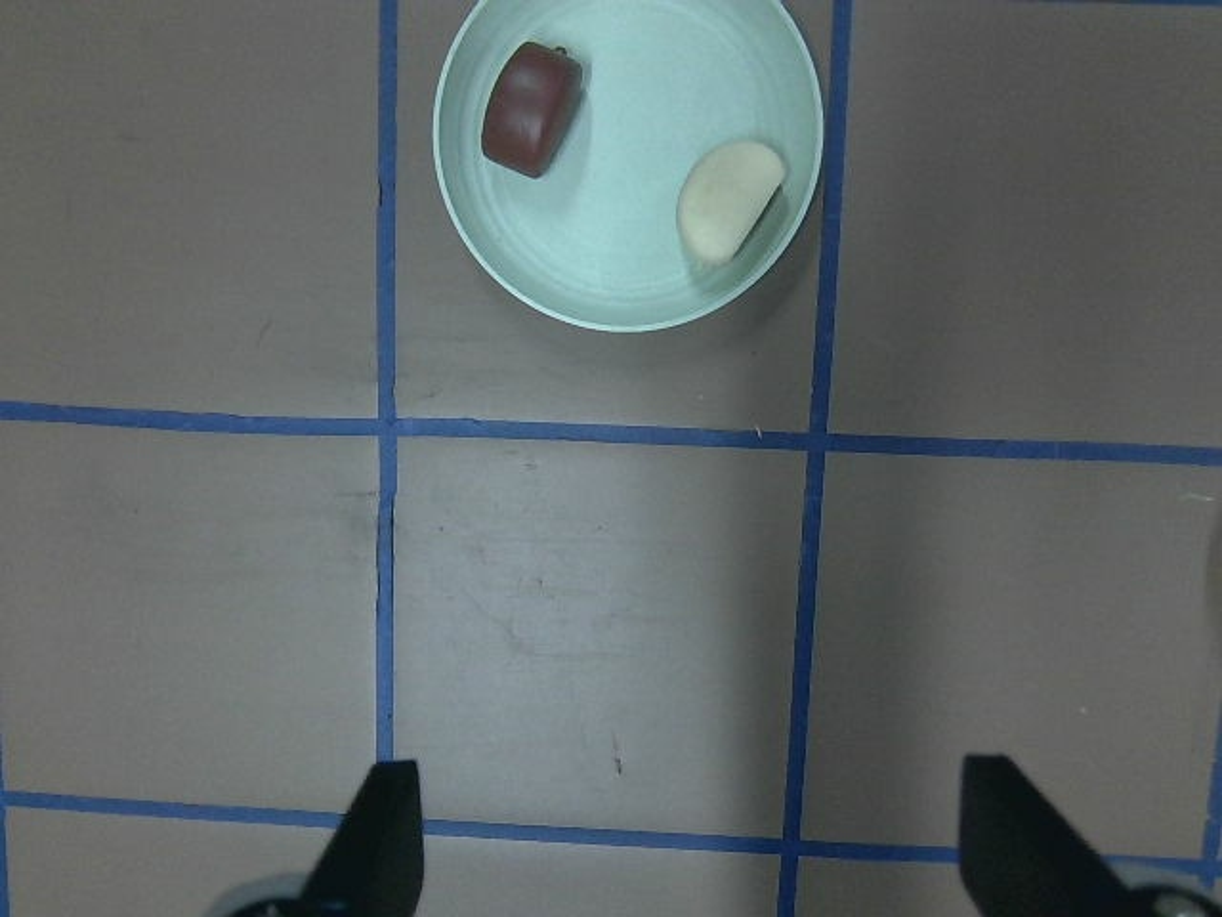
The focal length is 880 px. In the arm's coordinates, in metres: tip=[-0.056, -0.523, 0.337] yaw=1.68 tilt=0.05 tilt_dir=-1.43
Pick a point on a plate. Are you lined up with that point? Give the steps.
Plate: pixel (684, 77)
Spot straight below the gripper: (670, 499)
Offset right in the image ≈ 0.008 m
Offset up in the image ≈ 0.227 m
Image right, in the arm's axes = (cos(yaw), sin(yaw)) = (cos(1.68), sin(1.68)) = (-0.109, 0.994)
Image up, in the arm's axes = (-sin(yaw), cos(yaw)) = (-0.994, -0.109)
Move = offset right × image right + offset up × image up = 0.008 × (-0.109, 0.994) + 0.227 × (-0.994, -0.109) = (-0.227, -0.017) m
Goal = tip + move = (-0.056, -0.523) + (-0.227, -0.017) = (-0.283, -0.540) m
Length of the move = √((-0.227)² + (-0.017)²) = 0.228 m
Lined up (within 0.02 m)? 0.228 ≥ 0.02, so no
